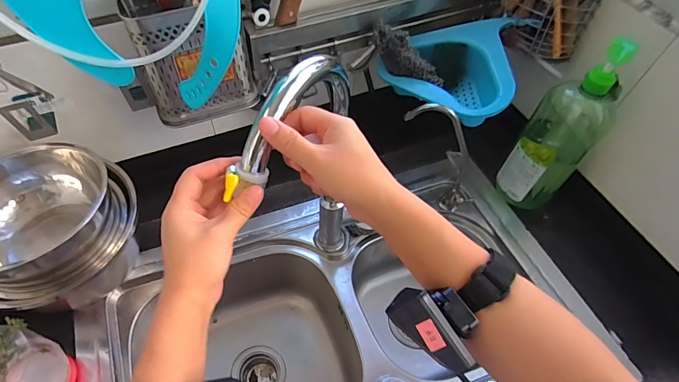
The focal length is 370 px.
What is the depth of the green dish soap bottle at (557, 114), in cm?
59.9
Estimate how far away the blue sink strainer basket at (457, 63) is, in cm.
62.0
